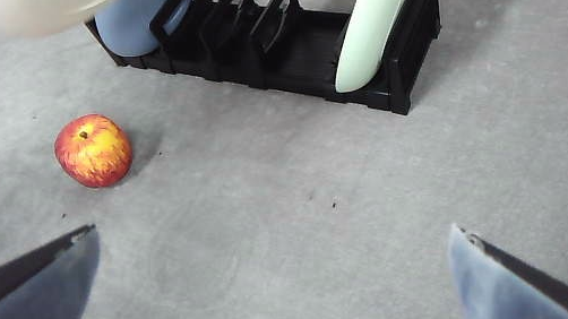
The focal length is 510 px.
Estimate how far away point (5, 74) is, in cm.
74.0
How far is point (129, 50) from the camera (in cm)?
59.1
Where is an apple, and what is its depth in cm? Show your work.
Location: (92, 149)
Endpoints: (69, 123), (118, 179)
Size in the image = sqrt((118 - 69)^2 + (179 - 123)^2) = 74 px
Actual size: about 7.7 cm
Distance from the camera = focal length * actual size / size in the image = 510 * 7.7 / 74 = 53.1 cm
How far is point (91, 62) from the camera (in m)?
0.70
